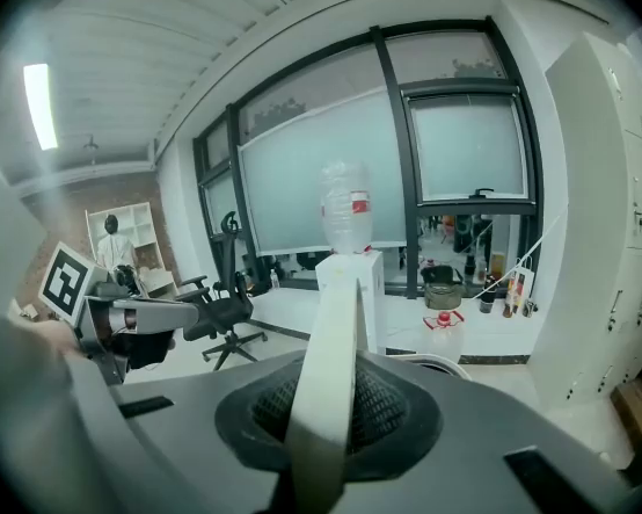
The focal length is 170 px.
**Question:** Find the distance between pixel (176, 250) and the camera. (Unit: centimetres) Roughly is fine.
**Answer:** 265 cm

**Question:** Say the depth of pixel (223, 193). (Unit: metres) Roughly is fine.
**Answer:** 2.18 m

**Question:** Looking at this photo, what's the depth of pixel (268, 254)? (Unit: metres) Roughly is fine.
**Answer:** 2.01 m

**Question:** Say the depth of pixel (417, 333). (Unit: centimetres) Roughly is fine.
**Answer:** 103 cm

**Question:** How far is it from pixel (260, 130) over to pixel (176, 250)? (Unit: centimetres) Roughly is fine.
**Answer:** 247 cm

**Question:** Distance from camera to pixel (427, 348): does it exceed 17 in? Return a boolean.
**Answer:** true

